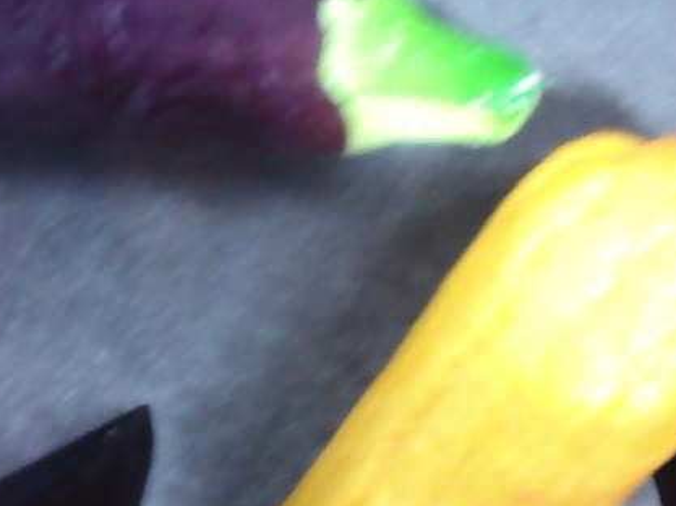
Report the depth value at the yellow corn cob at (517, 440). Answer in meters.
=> 0.10
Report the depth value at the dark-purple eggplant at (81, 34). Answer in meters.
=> 0.11
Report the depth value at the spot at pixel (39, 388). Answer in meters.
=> 0.15
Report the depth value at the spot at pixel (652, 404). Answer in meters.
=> 0.09
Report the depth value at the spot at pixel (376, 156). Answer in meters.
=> 0.14
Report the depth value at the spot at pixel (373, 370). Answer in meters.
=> 0.14
